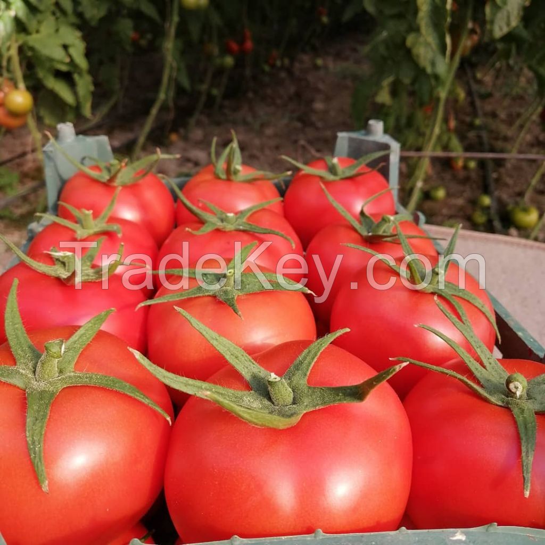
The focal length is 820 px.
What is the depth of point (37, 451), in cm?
26.2
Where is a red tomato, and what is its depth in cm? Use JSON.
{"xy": [291, 460], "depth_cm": 26.3}
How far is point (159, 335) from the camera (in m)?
0.339
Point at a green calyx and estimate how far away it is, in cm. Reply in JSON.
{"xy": [268, 385], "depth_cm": 26.9}
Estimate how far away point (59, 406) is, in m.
0.274
